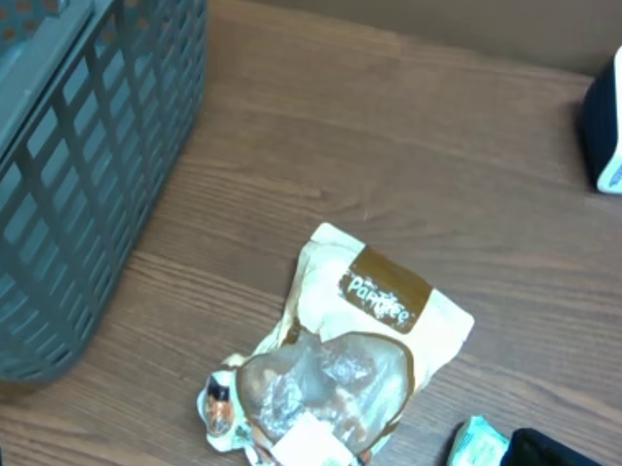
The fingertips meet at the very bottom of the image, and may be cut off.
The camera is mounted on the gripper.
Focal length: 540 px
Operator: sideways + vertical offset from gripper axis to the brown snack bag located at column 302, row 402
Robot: 1.7 inches right, then 7.5 inches down.
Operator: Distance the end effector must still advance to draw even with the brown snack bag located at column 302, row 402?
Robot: 9.2 inches.
